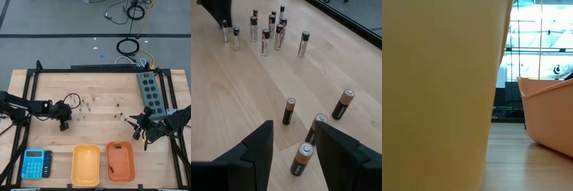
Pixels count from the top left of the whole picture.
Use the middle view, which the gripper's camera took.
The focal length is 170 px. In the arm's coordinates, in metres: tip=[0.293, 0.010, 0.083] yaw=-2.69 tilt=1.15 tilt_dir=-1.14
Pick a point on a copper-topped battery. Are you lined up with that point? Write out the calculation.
Copper-topped battery: pixel (301, 158)
Spot straight below the gripper: (284, 179)
Gap right in the picture ≈ 0.012 m
Gap up in the picture ≈ 0.004 m
Picture right, in the arm's axes = (cos(yaw), sin(yaw)) = (cos(-2.69), sin(-2.69)) = (-0.900, -0.436)
Picture up, in the arm's axes = (-sin(yaw), cos(yaw)) = (0.436, -0.900)
Move = gap right × picture right + gap up × picture up = 0.012 × (-0.900, -0.436) + 0.004 × (0.436, -0.900) = (-0.009, -0.009) m
Goal = tip + move = (0.293, 0.010) + (-0.009, -0.009) = (0.284, 0.001) m
Length of the move = √((-0.009)² + (-0.009)²) = 0.013 m
Lined up (within 0.02 m)? 0.013 < 0.02, so yes
